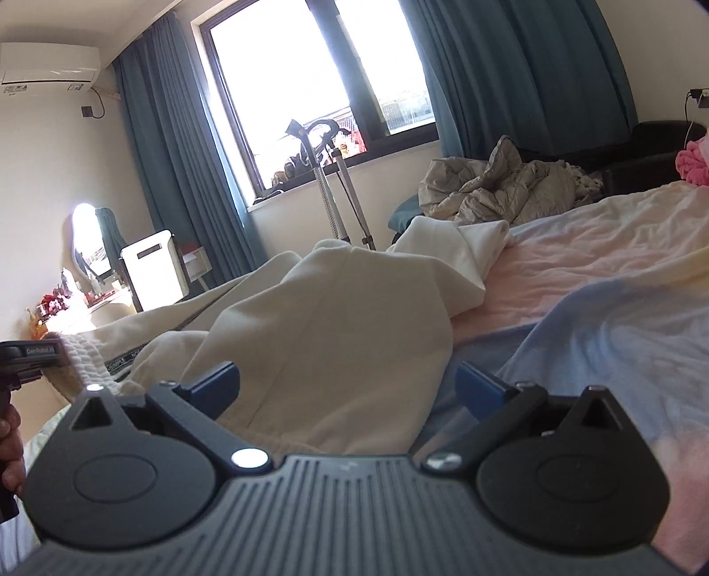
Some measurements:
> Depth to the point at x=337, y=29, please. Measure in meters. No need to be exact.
1.5 m
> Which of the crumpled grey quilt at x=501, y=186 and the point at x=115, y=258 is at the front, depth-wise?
The crumpled grey quilt at x=501, y=186
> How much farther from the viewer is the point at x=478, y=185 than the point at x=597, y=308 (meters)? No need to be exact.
0.9 m
